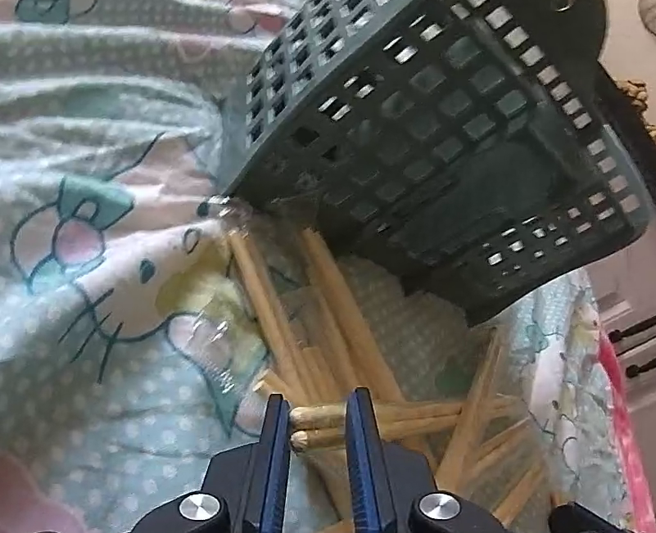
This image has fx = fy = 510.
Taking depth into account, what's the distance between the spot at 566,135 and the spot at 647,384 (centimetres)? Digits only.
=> 67.6
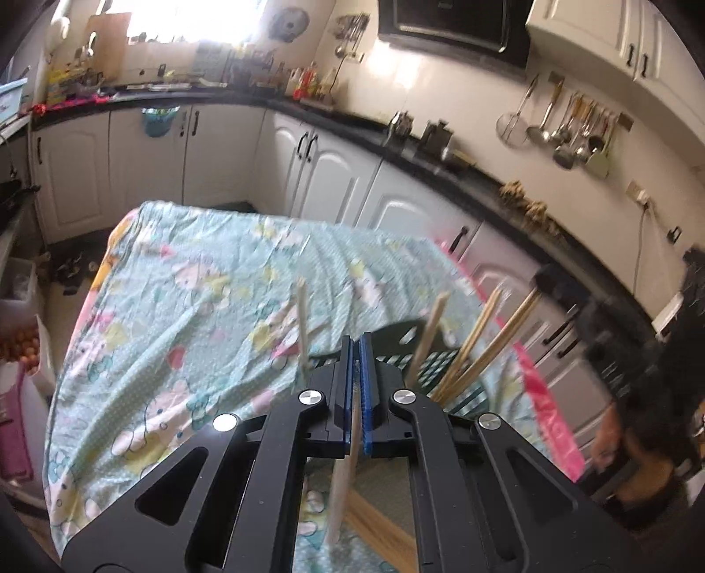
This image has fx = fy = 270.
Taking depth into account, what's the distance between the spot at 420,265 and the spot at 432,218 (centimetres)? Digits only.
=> 24.9
